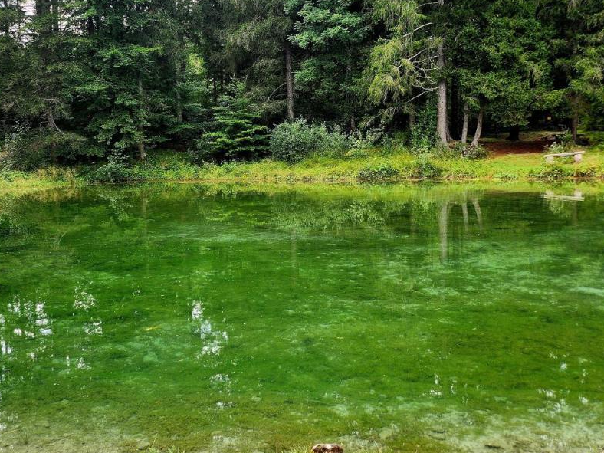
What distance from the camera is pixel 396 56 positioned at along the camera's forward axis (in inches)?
857

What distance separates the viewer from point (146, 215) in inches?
527

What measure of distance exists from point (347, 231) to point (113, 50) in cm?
1689

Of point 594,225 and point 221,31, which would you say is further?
point 221,31

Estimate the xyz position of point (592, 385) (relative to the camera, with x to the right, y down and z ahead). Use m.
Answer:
(2.23, 1.22, 4.33)

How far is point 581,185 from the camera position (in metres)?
18.5

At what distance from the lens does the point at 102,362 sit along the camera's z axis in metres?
4.72

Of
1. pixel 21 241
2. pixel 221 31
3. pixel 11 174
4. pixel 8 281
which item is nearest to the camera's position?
pixel 8 281

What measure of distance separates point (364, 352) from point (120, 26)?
2336 centimetres

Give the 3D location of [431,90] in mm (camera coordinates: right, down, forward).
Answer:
(5695, -6094, 23160)

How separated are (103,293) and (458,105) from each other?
81.8 feet

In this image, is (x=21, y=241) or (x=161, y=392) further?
(x=21, y=241)

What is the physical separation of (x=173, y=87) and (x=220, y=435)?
24445mm

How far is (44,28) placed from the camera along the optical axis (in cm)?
2226

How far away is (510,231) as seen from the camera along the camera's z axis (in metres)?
10.7

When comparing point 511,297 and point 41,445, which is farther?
point 511,297

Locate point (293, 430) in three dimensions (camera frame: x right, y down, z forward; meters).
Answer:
(-0.07, 1.39, 3.66)

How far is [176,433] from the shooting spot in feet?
11.7

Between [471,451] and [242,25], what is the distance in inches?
968

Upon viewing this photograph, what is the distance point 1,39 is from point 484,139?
78.5ft

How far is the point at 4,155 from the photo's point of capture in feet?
72.4

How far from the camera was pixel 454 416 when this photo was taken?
3.88 m

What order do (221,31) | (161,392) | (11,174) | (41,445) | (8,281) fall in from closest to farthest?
(41,445), (161,392), (8,281), (11,174), (221,31)
